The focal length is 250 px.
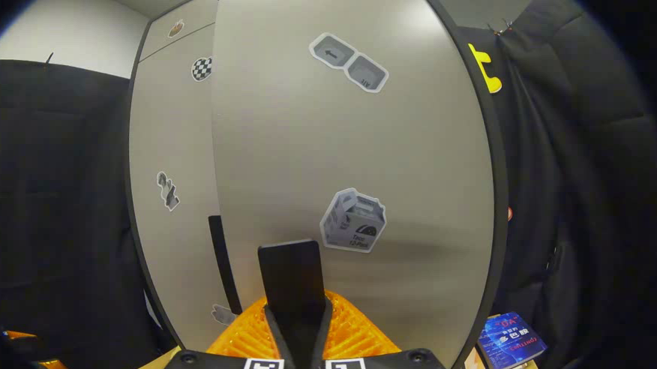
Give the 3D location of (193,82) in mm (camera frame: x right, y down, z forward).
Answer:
(-180, -162, 264)

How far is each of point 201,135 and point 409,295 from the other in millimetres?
292

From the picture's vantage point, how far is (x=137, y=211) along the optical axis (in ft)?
0.921

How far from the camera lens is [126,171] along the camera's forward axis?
28.4 centimetres

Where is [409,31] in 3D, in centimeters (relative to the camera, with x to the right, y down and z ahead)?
(8.1, -16.5, 17.7)

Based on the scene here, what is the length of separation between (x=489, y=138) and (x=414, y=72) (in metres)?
0.105

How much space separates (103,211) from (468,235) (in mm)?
1229

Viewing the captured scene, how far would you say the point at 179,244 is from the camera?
0.265 metres

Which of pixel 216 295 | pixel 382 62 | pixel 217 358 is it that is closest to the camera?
pixel 217 358

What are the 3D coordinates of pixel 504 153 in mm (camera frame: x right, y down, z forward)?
(182, -37, 197)

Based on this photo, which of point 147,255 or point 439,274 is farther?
point 147,255

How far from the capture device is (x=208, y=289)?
10.27 inches

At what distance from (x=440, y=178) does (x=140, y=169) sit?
380 millimetres

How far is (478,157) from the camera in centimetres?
18.1

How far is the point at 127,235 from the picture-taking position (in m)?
0.798

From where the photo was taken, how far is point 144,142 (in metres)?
0.278

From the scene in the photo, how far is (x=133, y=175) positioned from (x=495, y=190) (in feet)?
1.540

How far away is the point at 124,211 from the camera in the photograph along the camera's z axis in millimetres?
812

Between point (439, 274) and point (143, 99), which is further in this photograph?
point (143, 99)

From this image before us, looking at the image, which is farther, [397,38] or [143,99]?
[143,99]

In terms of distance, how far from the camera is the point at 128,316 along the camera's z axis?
62.6 cm

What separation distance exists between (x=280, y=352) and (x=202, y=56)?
37.9 cm

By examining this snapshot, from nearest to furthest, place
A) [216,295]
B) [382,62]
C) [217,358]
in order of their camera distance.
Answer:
[217,358] < [382,62] < [216,295]
